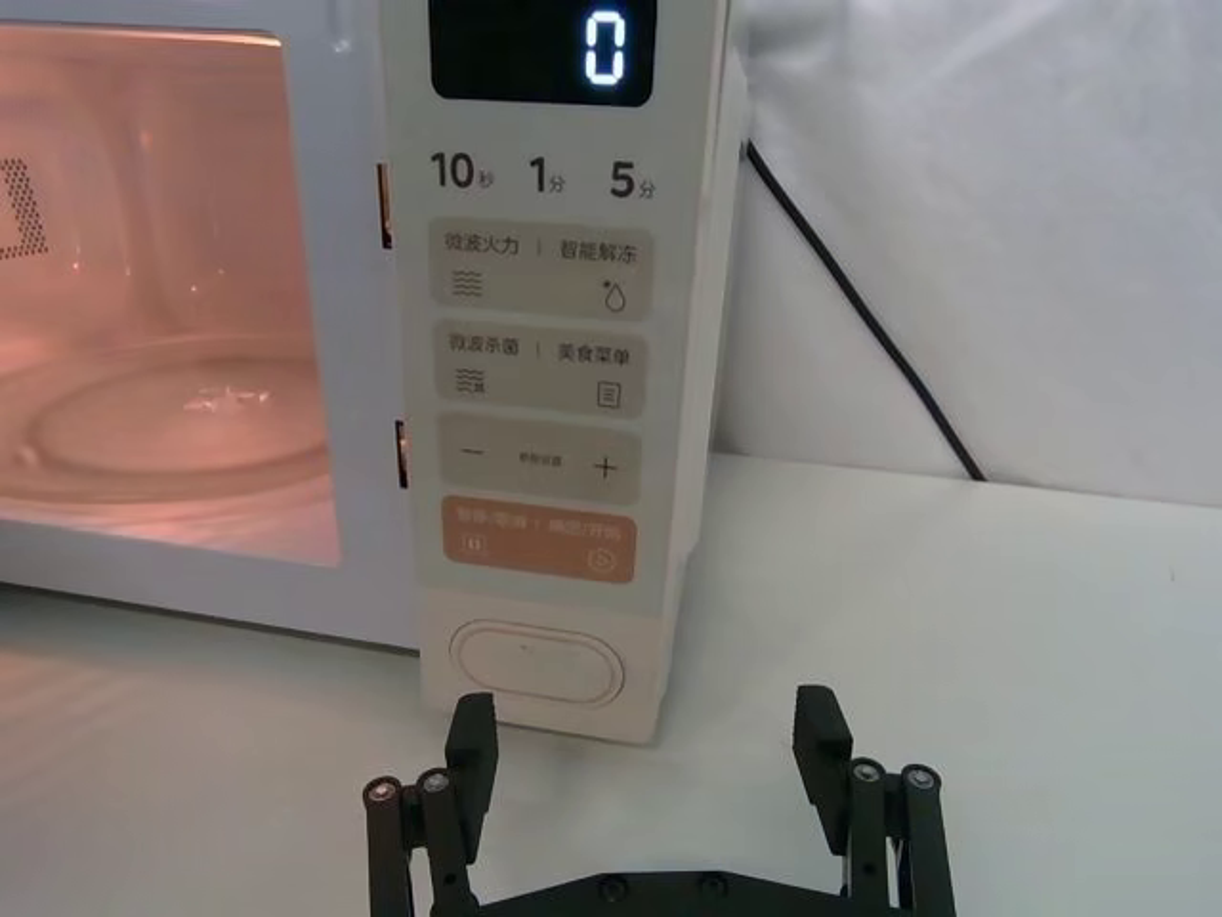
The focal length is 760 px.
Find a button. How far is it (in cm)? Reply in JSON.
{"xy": [524, 660], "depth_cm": 24.0}
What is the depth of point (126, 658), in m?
0.292
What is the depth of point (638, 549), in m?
0.215
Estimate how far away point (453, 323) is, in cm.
19.7
